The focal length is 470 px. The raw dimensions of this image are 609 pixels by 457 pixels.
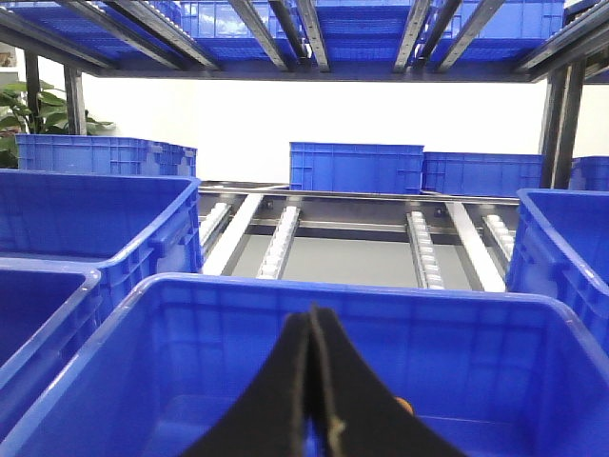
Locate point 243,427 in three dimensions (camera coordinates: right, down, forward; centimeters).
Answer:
(-0.8, 3.0, 6.8)

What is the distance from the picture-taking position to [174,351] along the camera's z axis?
53.1 cm

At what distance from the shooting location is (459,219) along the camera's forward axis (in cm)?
104.6

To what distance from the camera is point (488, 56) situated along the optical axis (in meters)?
1.900

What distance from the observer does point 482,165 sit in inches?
70.11

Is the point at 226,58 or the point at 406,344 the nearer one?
the point at 406,344

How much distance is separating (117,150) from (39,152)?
11.24 inches

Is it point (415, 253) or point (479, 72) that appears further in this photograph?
point (479, 72)

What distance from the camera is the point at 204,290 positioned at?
498 mm

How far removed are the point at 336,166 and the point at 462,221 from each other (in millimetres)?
564

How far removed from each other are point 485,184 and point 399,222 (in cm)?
79.8

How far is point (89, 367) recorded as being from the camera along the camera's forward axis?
385mm

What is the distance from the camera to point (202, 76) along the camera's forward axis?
211.1cm

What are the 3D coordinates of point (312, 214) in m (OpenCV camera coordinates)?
(0.027, -0.008, 1.165)

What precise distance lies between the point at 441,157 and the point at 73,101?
1574 mm

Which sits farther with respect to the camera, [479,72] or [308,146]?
[479,72]

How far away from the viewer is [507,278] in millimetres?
775

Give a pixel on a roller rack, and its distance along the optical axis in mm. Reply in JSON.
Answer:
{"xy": [423, 252], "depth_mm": 933}
